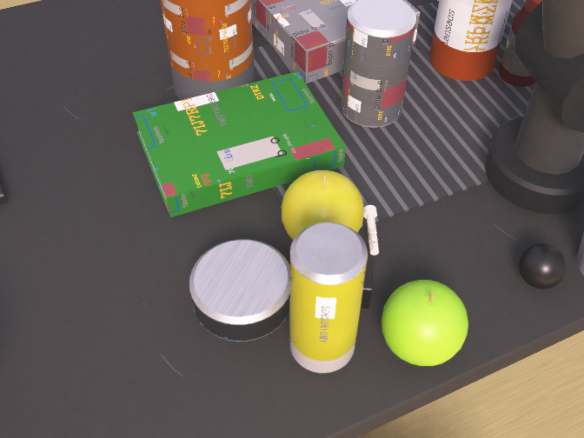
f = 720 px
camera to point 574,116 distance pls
0.585 m
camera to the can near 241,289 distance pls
0.586 m
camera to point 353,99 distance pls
0.732 m
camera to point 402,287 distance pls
0.566 m
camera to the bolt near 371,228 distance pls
0.656 m
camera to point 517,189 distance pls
0.667 m
